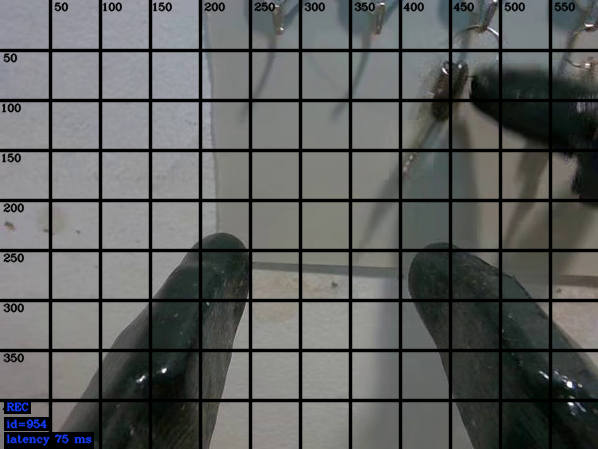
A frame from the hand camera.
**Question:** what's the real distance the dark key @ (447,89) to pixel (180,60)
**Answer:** 0.180 metres

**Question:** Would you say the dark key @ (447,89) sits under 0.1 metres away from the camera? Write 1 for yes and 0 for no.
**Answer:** 0

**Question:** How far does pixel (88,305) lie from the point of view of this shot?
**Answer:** 0.334 metres

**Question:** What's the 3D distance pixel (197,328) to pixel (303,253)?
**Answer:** 0.232 metres

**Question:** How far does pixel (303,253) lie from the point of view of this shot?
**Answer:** 0.294 metres

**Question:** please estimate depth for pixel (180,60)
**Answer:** 0.256 metres

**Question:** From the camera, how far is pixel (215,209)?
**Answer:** 0.290 metres

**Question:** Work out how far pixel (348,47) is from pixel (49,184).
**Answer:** 0.253 metres

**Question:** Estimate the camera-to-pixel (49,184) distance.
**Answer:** 0.296 metres

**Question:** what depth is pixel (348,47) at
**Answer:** 0.239 metres

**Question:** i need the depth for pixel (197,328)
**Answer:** 0.063 metres

